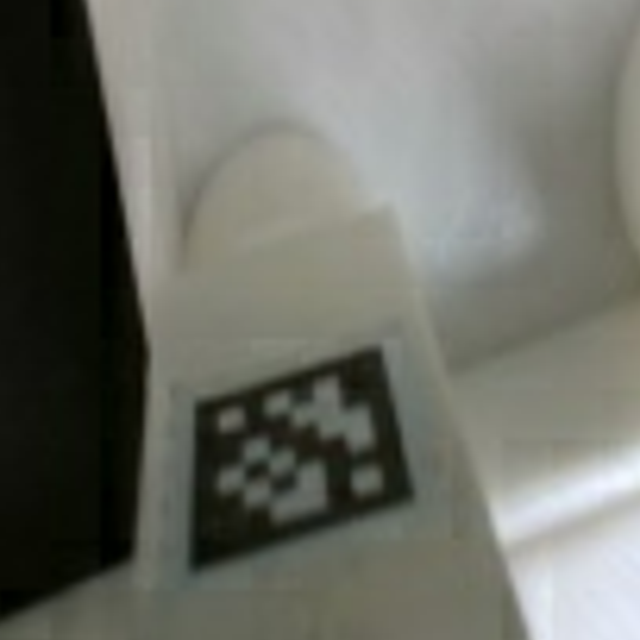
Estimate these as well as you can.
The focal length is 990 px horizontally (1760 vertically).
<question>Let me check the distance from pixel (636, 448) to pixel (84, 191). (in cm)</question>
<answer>I'd say 8.2 centimetres.</answer>
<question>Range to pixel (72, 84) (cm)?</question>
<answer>14.7 centimetres.</answer>
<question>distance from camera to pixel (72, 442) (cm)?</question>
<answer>The camera is 15.8 centimetres from pixel (72, 442).</answer>
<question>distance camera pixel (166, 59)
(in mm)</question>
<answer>It's roughly 145 millimetres from the lens.</answer>
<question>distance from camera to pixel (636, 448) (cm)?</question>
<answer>Roughly 13.6 centimetres from the viewpoint.</answer>
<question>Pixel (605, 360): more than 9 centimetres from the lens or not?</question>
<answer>yes</answer>
